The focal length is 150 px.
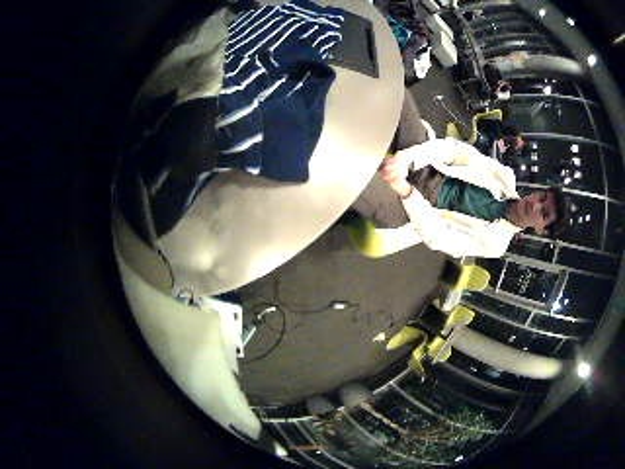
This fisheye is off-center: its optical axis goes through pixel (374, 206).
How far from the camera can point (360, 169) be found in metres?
0.262

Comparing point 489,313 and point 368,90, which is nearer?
point 368,90

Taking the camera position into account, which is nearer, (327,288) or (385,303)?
(327,288)

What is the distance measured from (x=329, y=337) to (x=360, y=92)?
5.817ft

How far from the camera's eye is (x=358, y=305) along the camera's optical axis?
4.151 feet

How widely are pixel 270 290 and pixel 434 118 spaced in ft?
8.131

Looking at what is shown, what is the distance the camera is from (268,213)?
0.579ft

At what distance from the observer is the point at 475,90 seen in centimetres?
215.6

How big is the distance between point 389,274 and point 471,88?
377.7 cm

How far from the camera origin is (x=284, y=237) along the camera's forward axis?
7.61 inches

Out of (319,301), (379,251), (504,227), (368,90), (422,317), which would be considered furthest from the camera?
(422,317)

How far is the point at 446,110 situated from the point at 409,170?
207.0 centimetres

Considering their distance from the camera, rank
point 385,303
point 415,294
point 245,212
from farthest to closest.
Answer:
point 415,294
point 385,303
point 245,212

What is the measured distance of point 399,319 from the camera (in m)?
1.756

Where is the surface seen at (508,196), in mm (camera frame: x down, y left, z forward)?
(-45, -599, 508)

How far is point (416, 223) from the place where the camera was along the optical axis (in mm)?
551

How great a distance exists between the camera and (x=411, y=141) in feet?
1.868

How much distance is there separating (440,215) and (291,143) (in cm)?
57.7

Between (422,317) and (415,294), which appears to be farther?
(422,317)

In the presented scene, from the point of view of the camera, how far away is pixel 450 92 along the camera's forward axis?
197.7 centimetres

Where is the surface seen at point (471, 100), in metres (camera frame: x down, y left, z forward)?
(-2.273, -2.077, 2.325)

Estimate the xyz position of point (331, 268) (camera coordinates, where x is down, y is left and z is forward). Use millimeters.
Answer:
(483, 341, 1060)

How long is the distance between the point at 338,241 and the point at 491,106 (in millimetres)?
4214
